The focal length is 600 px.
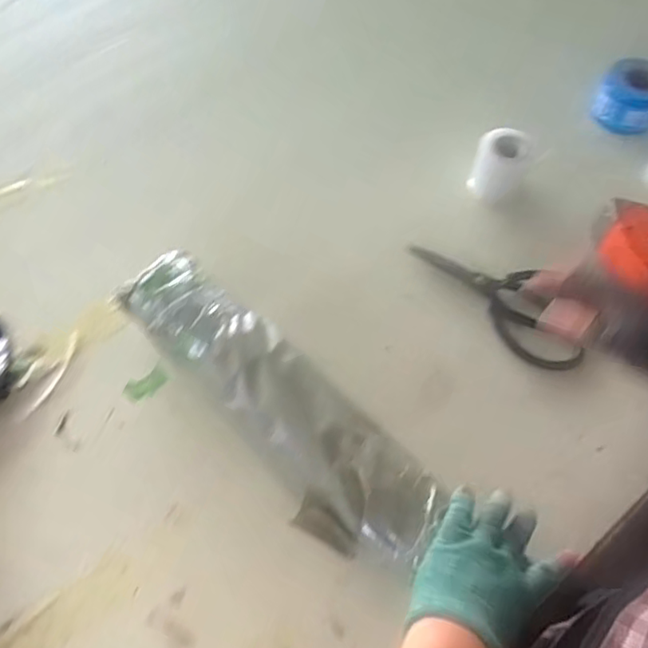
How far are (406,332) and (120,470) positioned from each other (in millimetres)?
323

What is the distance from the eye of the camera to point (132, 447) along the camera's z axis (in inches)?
23.05

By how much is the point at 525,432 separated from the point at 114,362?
0.432 meters

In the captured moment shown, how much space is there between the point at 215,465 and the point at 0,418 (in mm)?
232

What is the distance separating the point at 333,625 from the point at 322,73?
4.801ft

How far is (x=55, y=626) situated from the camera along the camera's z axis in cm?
51.3

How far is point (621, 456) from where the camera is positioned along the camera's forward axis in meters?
0.577

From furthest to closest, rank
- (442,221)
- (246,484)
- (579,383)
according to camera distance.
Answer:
1. (442,221)
2. (579,383)
3. (246,484)

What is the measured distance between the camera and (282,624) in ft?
1.675

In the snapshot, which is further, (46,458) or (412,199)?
(412,199)

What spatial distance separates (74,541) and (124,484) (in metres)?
0.063

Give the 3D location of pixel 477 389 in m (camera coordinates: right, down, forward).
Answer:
(0.157, 0.067, 0.612)

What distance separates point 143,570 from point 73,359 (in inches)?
9.46

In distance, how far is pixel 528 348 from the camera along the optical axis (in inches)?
24.71

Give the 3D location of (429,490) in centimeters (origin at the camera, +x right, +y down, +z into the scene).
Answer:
(8.7, 13.6, 49.2)

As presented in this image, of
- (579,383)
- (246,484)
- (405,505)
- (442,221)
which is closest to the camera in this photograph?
(405,505)

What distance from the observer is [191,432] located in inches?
22.93

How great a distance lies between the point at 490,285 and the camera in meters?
0.666

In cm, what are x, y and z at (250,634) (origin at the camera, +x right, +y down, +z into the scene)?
(-6.3, 26.3, 50.8)

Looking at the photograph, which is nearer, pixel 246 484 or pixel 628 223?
pixel 246 484

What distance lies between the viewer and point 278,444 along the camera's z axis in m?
0.521

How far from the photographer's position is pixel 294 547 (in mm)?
529

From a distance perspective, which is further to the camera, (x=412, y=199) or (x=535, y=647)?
(x=412, y=199)
